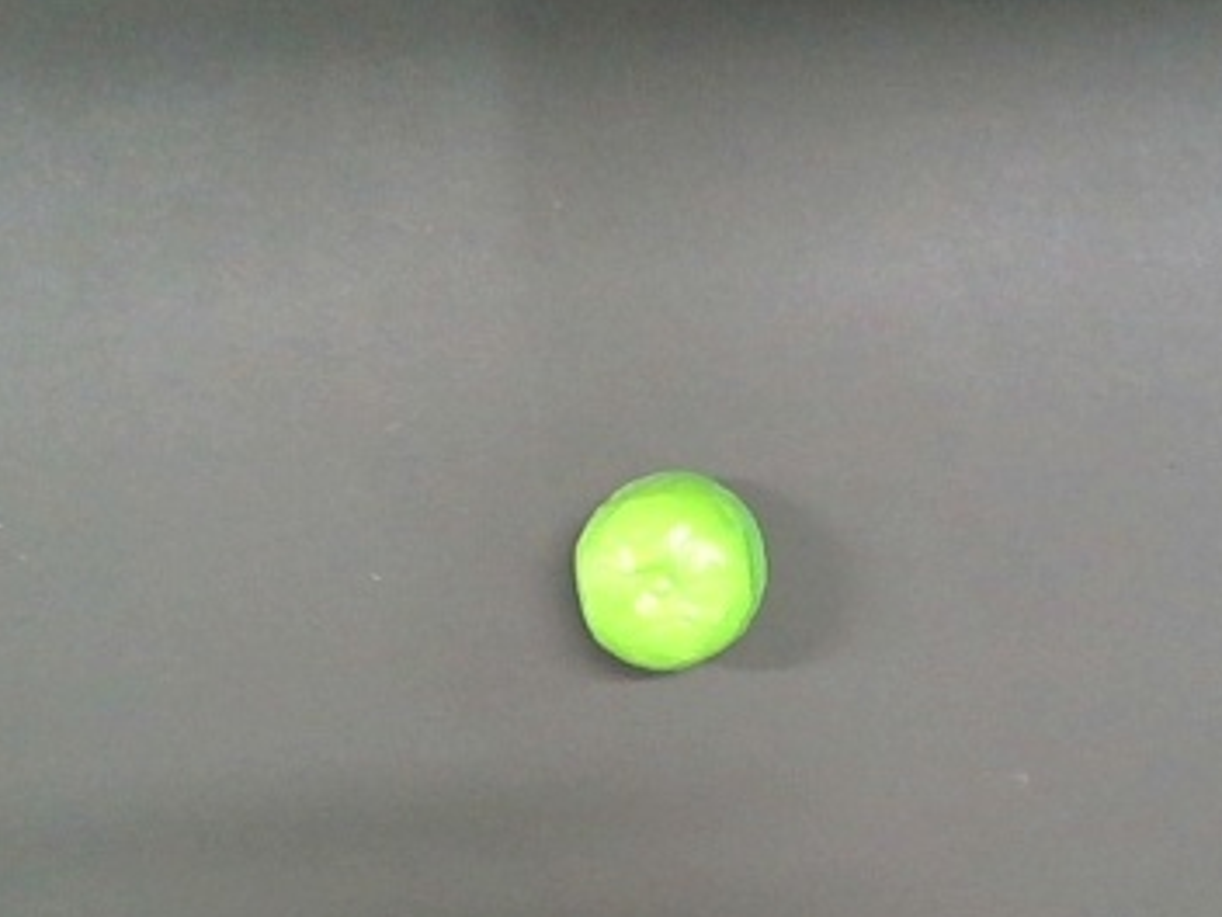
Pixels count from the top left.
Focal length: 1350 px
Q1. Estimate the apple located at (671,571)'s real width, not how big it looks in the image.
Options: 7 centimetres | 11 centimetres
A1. 7 centimetres

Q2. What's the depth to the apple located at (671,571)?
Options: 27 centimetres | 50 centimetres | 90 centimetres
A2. 50 centimetres

